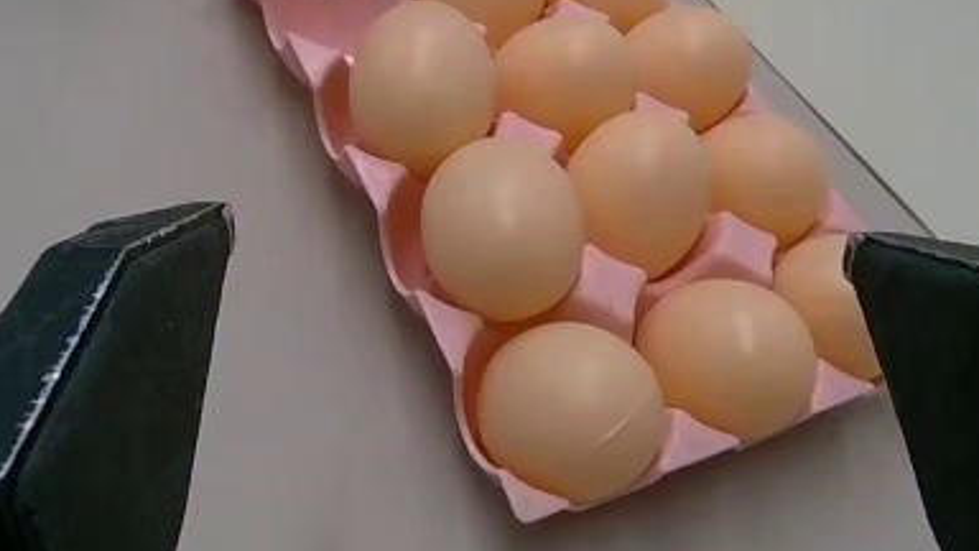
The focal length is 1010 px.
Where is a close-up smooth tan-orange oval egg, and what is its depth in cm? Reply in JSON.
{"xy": [727, 348], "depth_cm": 23.0}
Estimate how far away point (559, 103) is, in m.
0.28
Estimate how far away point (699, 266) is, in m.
0.26
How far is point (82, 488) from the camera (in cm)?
6.4
